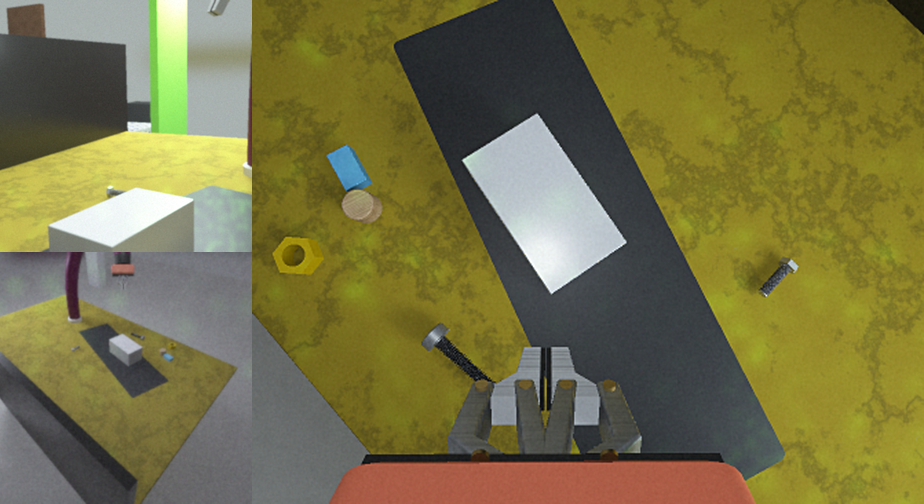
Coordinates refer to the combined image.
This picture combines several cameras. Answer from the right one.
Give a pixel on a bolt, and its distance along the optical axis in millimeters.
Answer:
[452, 353], 438 millimeters

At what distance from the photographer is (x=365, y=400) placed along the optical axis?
443 mm

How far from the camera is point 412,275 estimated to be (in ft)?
1.504

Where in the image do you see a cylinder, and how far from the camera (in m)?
(361, 205), 0.430 m

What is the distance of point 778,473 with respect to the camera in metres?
0.489

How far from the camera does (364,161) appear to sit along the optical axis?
0.462 m

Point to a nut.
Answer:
(288,252)

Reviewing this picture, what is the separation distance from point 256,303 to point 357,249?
0.120m

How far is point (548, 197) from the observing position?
40.5 centimetres

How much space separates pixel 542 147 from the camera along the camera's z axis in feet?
1.341

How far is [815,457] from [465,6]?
0.667 m

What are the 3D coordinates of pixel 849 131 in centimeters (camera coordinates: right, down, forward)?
(32.1, -15.2, 53.5)

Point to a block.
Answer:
[349, 168]

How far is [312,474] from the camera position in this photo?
1.116 metres

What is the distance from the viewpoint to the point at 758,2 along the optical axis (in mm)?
536

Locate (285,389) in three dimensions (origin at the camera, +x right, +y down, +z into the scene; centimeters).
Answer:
(-84.5, 37.8, 112.4)

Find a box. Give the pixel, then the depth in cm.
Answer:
(544, 202), 40.4 cm
